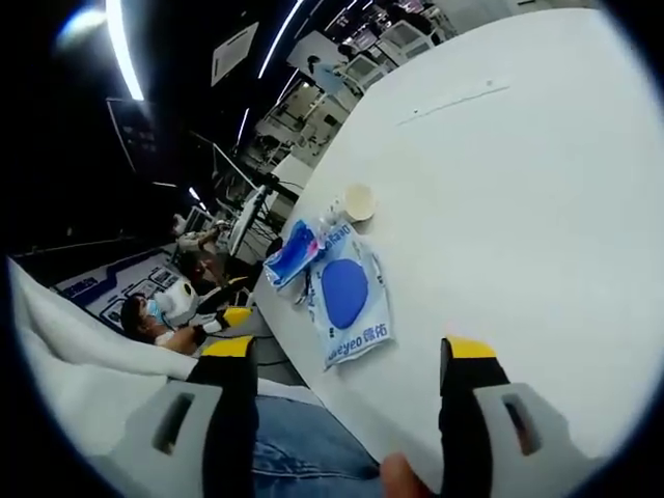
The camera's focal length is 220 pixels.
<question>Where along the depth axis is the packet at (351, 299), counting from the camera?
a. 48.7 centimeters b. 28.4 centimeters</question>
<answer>b</answer>
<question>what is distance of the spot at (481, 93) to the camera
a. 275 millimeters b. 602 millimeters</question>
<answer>a</answer>
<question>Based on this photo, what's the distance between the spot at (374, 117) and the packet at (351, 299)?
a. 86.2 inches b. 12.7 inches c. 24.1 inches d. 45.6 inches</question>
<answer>c</answer>
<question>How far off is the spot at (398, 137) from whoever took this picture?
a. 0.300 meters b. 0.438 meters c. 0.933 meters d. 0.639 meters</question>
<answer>b</answer>
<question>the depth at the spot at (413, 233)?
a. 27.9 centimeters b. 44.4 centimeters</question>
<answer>a</answer>
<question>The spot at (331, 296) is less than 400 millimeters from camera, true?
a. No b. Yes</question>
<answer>b</answer>
